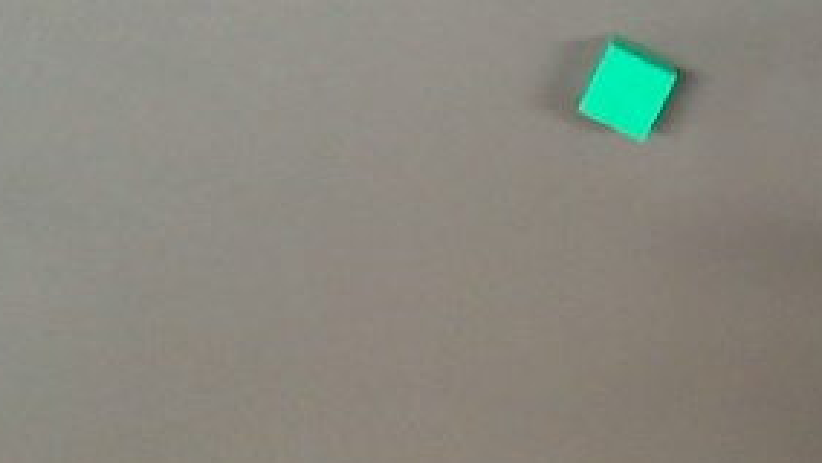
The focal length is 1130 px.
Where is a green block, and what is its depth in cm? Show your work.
Pixel: (626, 96)
Edges: (611, 125), (647, 52)
Size in the image = sqrt((647 - 611)^2 + (125 - 52)^2) = 81 px
Real size: about 3.8 cm
Depth = focal length * real size / size in the image = 1130 * 3.8 / 81 = 53.0 cm
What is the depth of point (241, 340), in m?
0.62
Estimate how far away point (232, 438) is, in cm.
64.4
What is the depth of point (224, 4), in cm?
55.8
